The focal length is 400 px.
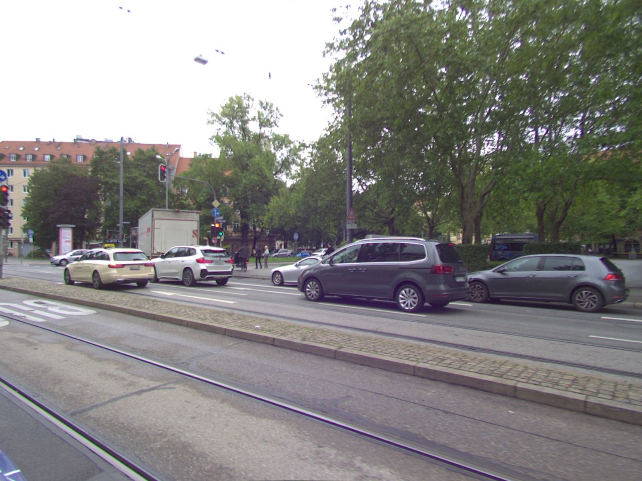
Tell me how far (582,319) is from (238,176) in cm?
5349

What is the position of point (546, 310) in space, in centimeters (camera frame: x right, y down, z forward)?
(561, 171, 1039)

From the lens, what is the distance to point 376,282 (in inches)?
389

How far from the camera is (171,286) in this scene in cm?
1562

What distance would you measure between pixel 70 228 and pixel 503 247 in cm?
4762

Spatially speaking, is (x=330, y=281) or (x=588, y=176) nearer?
(x=330, y=281)

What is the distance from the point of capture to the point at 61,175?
171 ft

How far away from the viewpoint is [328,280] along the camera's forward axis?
35.6ft

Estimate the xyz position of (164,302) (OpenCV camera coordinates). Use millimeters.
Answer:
(-4271, 1641, 10695)

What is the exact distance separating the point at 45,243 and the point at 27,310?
172ft

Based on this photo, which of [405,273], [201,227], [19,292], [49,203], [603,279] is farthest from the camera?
[49,203]

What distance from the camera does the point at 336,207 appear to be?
111 ft

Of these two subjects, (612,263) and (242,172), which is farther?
(242,172)

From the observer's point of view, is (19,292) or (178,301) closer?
(178,301)

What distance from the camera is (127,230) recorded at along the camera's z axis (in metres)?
52.6

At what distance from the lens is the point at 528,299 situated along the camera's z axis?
11.1 metres

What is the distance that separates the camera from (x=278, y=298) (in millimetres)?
11995

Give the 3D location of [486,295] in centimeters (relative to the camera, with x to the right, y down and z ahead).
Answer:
(473, 154, 1186)

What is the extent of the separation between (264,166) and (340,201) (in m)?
28.5

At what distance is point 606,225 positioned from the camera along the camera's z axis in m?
66.1

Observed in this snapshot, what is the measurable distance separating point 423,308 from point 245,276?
15238mm

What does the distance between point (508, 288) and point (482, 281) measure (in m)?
0.73

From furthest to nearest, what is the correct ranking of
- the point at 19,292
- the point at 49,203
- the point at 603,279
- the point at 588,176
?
the point at 49,203 → the point at 588,176 → the point at 19,292 → the point at 603,279
